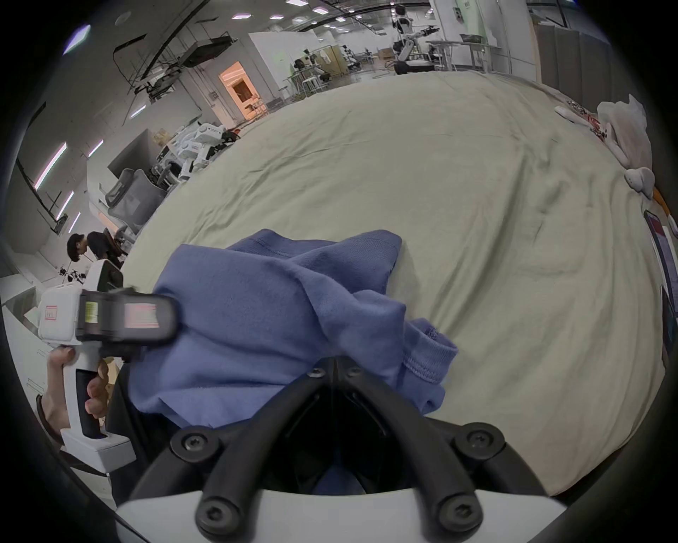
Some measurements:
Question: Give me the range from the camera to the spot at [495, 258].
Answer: 10.6 cm

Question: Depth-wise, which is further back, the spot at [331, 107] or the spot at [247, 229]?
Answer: the spot at [331, 107]

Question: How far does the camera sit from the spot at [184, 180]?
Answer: 80.7 cm

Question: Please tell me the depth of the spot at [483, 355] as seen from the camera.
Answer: 8.5 cm

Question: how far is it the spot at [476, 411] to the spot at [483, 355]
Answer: 3.1 cm

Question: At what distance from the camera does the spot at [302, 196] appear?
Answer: 21.3 cm

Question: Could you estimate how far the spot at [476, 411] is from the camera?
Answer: 7.2 cm

